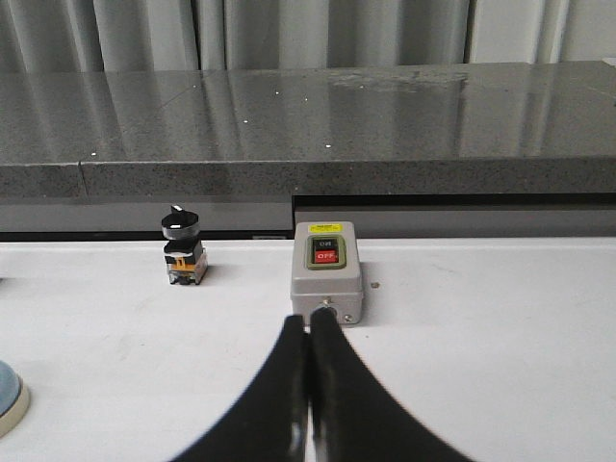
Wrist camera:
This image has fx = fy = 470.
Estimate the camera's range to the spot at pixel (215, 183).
roughly 0.503 metres
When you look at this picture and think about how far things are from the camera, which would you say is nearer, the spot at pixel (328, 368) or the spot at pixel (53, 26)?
the spot at pixel (328, 368)
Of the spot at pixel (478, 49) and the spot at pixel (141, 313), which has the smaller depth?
the spot at pixel (141, 313)
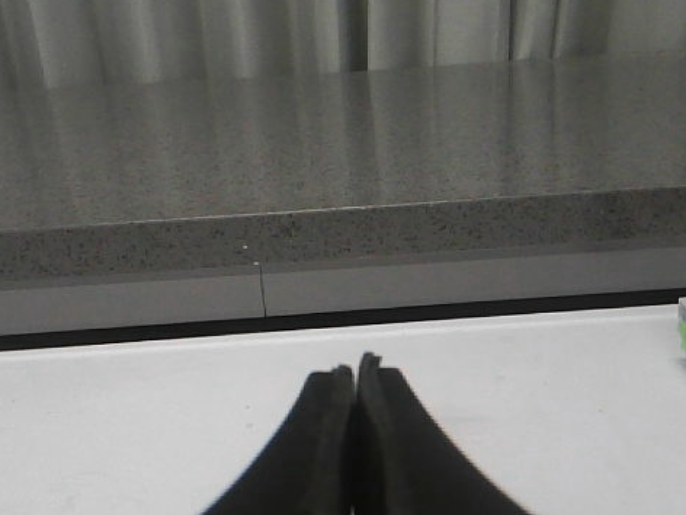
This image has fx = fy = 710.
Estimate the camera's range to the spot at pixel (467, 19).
roughly 1.056 metres
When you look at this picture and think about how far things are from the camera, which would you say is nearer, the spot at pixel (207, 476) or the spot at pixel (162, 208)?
the spot at pixel (207, 476)
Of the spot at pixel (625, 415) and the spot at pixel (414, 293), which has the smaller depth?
the spot at pixel (625, 415)
